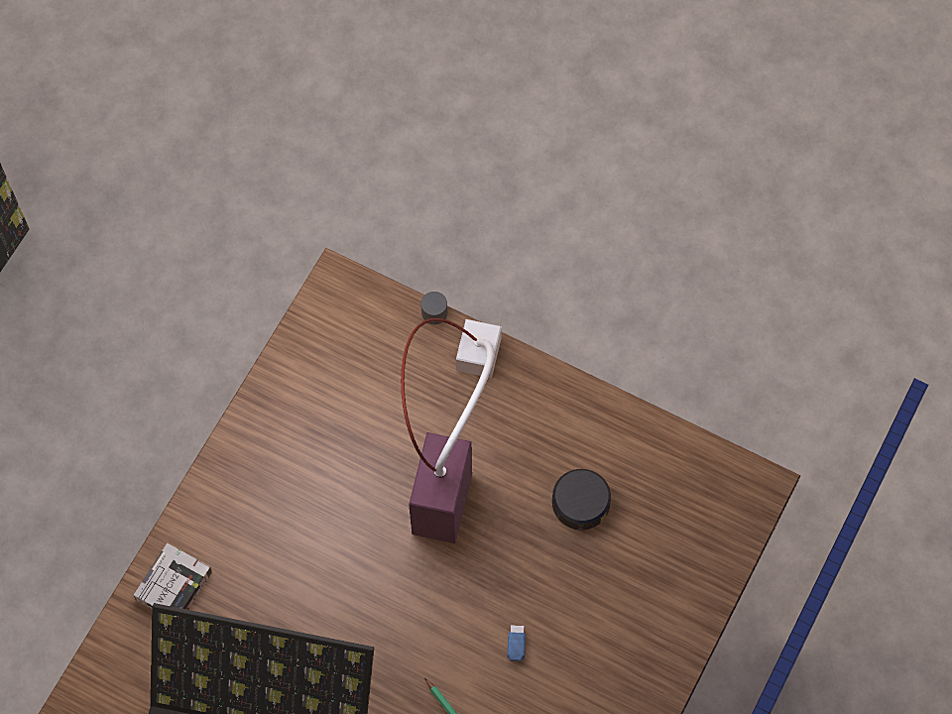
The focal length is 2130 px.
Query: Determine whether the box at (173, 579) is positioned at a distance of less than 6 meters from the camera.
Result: yes
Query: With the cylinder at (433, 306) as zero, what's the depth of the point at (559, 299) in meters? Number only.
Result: 0.93
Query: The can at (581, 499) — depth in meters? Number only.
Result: 3.09
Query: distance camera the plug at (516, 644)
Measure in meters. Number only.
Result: 3.03
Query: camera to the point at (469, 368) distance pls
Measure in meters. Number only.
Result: 3.19
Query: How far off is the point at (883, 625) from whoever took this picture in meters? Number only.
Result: 3.88
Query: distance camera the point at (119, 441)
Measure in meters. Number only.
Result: 4.03
